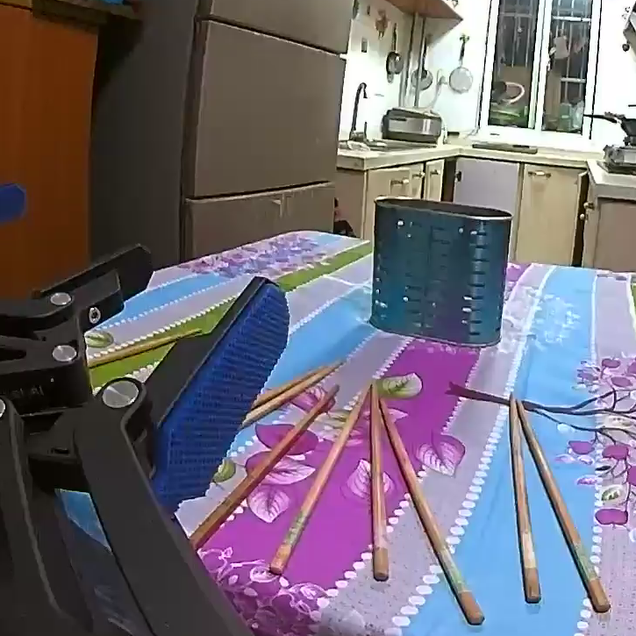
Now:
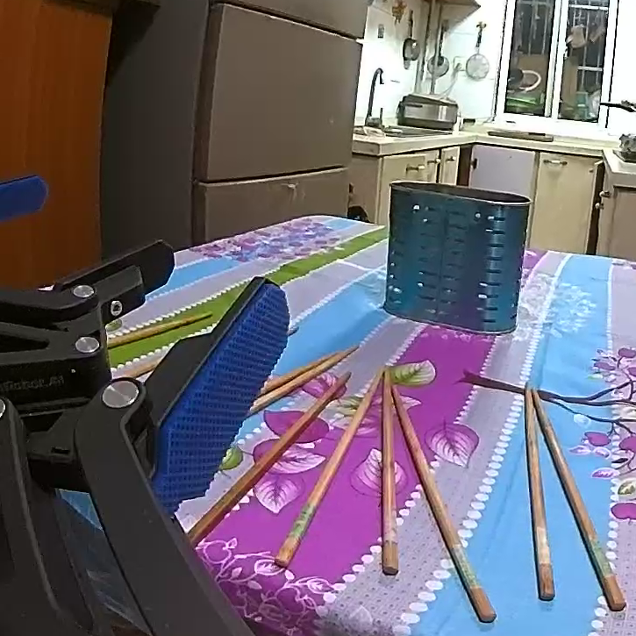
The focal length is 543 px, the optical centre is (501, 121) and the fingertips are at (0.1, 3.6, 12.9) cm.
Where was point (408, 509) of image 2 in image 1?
[397, 517]
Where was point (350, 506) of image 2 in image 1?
[341, 514]
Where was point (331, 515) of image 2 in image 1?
[322, 523]
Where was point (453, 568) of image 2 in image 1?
[442, 574]
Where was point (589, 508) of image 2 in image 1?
[574, 514]
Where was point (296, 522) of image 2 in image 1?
[288, 530]
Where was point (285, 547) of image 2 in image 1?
[279, 555]
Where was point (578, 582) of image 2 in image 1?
[561, 586]
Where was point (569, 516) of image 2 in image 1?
[554, 522]
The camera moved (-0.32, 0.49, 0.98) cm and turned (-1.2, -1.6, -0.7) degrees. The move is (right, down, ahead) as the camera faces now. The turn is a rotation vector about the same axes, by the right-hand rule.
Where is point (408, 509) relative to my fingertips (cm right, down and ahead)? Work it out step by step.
Match in image 1: (397, 517)
Lens distortion: too large to triangulate
Estimated depth ≈ 24.0 cm
Right of the camera ≈ -5.1 cm
Down from the camera ≈ 21.5 cm
Offset = (right, down, depth) − fingertips = (-5.1, 21.5, 24.0) − (0.1, 3.6, 12.9) = (-5.2, 17.9, 11.1) cm
Is that point where the fingertips would close? no
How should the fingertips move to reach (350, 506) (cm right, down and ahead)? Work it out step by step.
Match in image 1: (341, 514)
Lens distortion: too large to triangulate
Estimated depth ≈ 23.5 cm
Right of the camera ≈ -8.3 cm
Down from the camera ≈ 21.3 cm
Offset = (right, down, depth) − fingertips = (-8.3, 21.3, 23.5) − (0.1, 3.6, 12.9) = (-8.4, 17.7, 10.6) cm
Is that point where the fingertips would close? no
